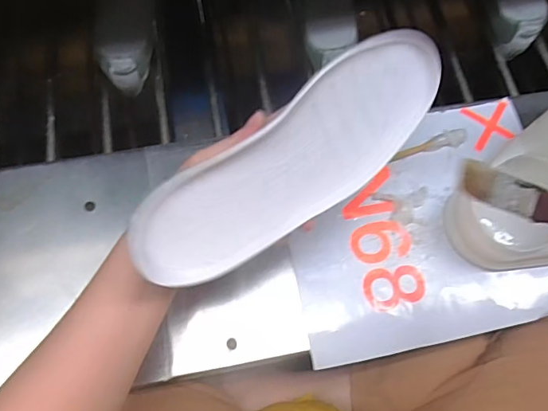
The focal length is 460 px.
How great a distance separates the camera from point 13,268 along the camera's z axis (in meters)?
0.45

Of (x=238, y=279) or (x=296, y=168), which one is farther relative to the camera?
(x=238, y=279)

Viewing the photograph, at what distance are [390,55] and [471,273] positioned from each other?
0.781 ft

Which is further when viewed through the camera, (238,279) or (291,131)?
(238,279)

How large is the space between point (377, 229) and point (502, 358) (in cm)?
20.5

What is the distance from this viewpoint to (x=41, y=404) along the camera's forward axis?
309mm

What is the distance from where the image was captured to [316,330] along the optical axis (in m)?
0.44

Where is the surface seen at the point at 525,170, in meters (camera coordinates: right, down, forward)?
(0.225, -0.031, 0.404)

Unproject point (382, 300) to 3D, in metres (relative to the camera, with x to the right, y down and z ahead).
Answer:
(0.107, 0.093, 0.446)

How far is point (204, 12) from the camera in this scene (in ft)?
2.00

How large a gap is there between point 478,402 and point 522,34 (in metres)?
0.45

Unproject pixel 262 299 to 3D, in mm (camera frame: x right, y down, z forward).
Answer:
(-11, 92, 448)

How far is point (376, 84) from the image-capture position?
0.35 metres

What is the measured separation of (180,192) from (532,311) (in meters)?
0.36

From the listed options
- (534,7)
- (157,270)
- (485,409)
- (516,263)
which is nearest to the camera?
(157,270)

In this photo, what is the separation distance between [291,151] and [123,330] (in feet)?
0.59

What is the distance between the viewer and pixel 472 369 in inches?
19.86

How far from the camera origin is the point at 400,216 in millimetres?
472

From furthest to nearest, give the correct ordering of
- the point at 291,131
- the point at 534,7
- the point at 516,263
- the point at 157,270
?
the point at 534,7
the point at 516,263
the point at 291,131
the point at 157,270

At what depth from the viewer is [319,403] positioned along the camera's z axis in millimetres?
449

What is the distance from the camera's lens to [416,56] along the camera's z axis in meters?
0.35

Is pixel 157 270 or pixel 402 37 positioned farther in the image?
pixel 402 37

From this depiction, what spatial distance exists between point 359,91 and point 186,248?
6.89 inches
